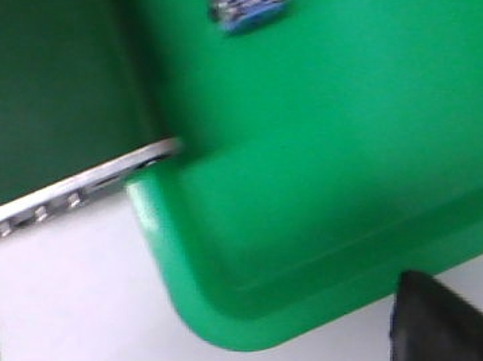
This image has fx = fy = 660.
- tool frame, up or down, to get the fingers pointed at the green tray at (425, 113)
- down
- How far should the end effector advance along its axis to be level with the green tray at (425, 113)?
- 21.7 centimeters
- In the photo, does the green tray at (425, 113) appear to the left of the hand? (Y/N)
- N
